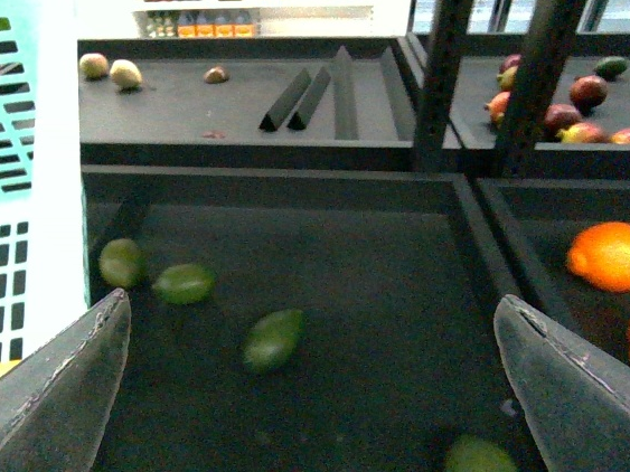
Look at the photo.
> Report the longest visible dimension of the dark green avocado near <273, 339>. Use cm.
Approximately 8.6 cm
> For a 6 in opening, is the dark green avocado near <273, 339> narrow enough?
Yes
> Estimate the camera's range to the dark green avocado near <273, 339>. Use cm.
Approximately 54.8 cm
